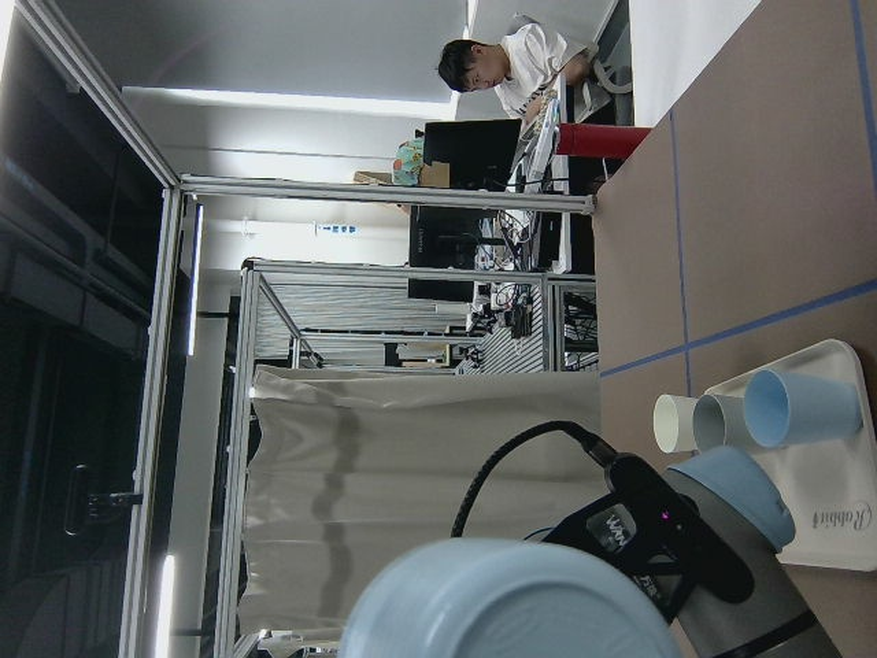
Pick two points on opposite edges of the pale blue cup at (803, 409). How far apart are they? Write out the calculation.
True size ≈ 6.5 cm
Endpoints: (803, 374), (803, 442)
Apparent size = 442 - 374 = 68 px
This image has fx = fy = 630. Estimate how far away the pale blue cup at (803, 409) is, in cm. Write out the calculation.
Depth = focal length × true size / apparent size = 630 × 6.5 / 68 = 60.2 cm
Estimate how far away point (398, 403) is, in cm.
187.3
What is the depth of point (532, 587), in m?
0.25
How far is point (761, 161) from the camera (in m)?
0.79
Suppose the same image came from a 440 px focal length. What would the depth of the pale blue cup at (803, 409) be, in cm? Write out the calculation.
Depth = focal length × true size / apparent size = 440 × 6.5 / 68 = 42.1 cm
